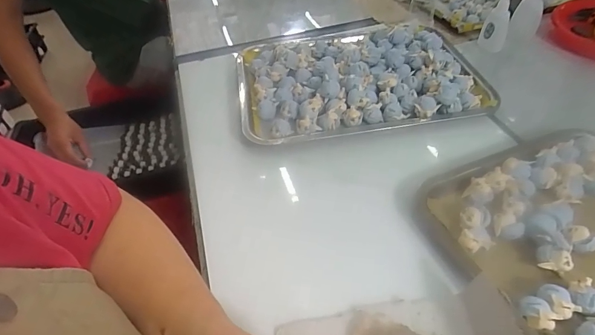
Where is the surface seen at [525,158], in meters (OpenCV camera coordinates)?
(0.256, -0.010, 0.408)

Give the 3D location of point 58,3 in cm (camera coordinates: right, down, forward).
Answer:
(-67.4, -46.2, 102.5)

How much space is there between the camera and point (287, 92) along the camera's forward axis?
52.7 cm

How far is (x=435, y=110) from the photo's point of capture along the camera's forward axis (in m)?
0.48

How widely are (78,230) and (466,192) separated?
366 mm

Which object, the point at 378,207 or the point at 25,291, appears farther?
the point at 378,207

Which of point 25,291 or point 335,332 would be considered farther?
point 335,332

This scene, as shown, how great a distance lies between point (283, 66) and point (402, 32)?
0.21 meters

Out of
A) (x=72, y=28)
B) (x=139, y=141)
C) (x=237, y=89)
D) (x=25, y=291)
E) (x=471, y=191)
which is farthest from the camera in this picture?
(x=72, y=28)

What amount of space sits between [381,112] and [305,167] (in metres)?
0.13

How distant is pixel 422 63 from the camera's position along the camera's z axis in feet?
1.76

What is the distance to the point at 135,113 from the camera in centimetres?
115.4

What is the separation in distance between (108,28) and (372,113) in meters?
0.94

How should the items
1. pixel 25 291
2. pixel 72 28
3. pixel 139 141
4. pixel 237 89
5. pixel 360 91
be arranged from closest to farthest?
pixel 25 291
pixel 360 91
pixel 237 89
pixel 139 141
pixel 72 28

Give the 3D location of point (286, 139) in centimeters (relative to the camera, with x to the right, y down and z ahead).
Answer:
(-1.5, -3.6, 47.3)

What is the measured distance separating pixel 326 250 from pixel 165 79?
906 mm

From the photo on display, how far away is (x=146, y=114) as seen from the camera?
3.727 feet

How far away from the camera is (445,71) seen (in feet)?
1.68

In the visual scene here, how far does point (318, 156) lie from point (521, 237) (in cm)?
23.2

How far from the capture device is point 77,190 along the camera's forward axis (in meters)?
0.27

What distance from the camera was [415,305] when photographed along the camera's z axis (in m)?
0.32

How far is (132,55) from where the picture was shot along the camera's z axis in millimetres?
1164

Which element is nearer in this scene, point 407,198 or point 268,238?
point 407,198
